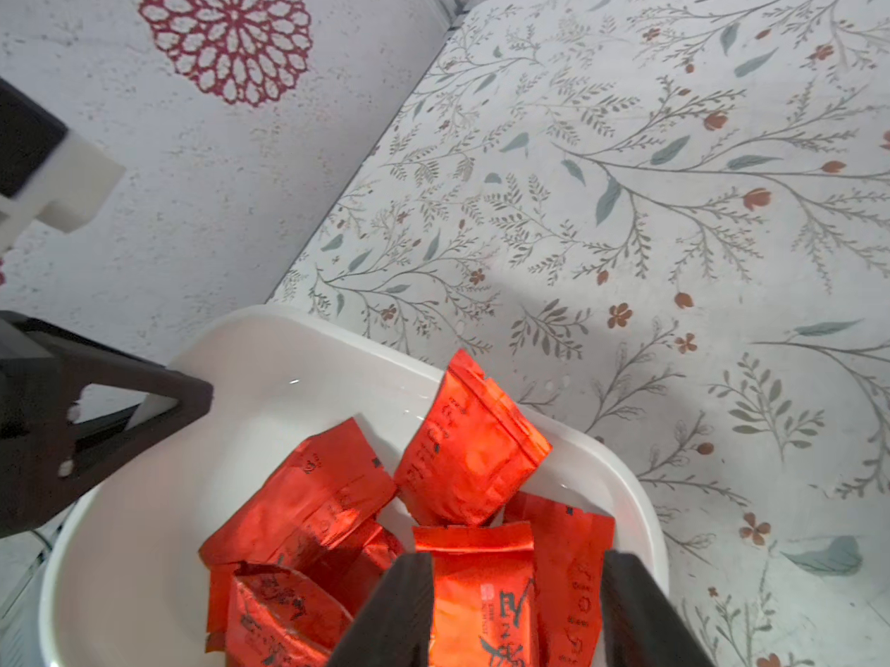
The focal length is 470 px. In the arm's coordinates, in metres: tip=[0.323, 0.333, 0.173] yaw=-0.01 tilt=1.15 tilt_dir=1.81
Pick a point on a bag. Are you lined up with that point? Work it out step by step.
Bag: at (479, 630)
Going straight down, the gripper lands at: (689, 636)
Gap right in the image ~ -0.066 m
Gap up in the image ~ -0.001 m
Image right, in the arm's axes = (cos(yaw), sin(yaw)) = (cos(-0.01), sin(-0.01)) = (1.000, -0.010)
Image up, in the arm's axes = (-sin(yaw), cos(yaw)) = (0.010, 1.000)
Move = gap right * image right + gap up * image up = -0.066 * (1.000, -0.010) + (-0.001) * (0.010, 1.000) = (-0.066, 0.000) m
New position = tip + move = (0.323, 0.333) + (-0.066, 0.000) = (0.257, 0.333) m
Length of the move = sqrt((-0.066)**2 + 0.000**2) = 0.066 m
Lined up (within 0.02 m)? 0.066 >= 0.02, so no
